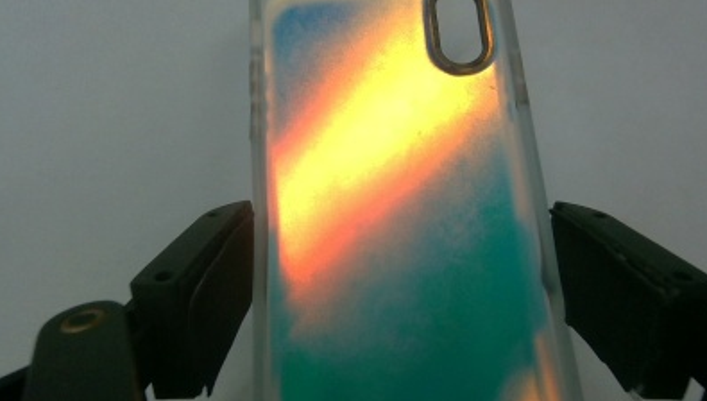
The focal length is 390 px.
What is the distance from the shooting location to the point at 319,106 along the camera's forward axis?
91 mm

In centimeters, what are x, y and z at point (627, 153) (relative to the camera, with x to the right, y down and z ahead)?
(9.8, -1.7, 13.5)

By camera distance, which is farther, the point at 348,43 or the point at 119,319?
the point at 348,43

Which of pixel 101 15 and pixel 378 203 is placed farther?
pixel 101 15

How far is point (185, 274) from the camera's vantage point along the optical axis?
2.68 inches

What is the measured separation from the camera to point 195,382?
71 mm

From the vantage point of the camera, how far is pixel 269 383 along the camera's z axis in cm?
7.8

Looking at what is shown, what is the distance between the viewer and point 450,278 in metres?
0.082

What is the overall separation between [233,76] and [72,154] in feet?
0.205

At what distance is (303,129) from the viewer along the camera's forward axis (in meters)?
0.090

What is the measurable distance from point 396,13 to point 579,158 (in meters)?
0.085

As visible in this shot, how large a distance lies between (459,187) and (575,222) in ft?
0.080

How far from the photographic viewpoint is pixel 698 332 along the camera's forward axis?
0.059 m

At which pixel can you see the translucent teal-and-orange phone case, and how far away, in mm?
(405, 228), 85 mm

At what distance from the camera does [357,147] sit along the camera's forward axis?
3.49 inches

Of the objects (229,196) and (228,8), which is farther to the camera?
(228,8)

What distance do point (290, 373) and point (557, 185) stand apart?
0.106 m

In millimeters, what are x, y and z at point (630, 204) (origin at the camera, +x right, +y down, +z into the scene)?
(95, 2, 129)
